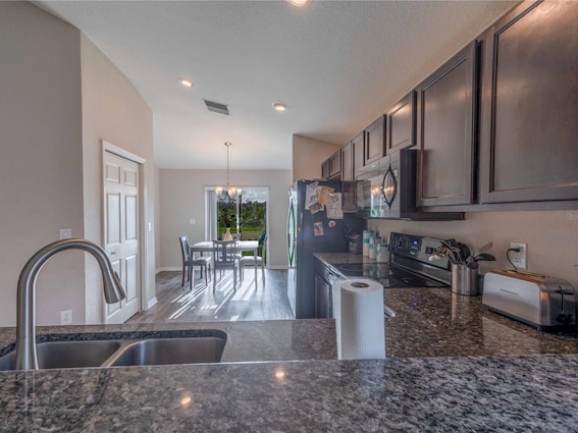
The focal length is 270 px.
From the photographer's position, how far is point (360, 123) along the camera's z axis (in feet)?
10.3

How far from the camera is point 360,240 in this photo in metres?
3.06

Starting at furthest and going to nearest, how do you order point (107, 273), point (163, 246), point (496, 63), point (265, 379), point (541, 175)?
point (163, 246) → point (496, 63) → point (541, 175) → point (107, 273) → point (265, 379)

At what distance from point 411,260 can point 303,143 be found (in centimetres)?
256

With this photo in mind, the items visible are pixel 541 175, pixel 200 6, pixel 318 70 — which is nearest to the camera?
pixel 541 175

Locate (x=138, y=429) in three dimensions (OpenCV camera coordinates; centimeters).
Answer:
(-23, 33, 41)

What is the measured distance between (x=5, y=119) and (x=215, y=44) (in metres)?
1.77

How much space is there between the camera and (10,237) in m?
2.04

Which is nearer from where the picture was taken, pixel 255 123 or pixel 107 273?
pixel 107 273

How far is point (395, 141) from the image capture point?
1822 mm

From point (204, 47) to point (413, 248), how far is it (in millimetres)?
2316

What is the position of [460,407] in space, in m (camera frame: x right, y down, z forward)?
(0.29, 0.32, 0.48)

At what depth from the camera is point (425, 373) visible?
0.57 metres

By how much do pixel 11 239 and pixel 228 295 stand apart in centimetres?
269

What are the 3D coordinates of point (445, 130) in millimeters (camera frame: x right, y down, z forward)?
(731, -401, 1310)

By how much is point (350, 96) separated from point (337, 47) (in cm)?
67

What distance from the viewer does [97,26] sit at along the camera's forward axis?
87.0 inches

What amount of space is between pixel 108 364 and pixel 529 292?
4.90 feet

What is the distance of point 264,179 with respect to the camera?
631cm

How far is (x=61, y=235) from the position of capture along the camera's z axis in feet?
7.26

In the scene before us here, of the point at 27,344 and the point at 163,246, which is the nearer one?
the point at 27,344

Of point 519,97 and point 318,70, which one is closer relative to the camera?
point 519,97

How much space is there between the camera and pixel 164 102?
11.7ft
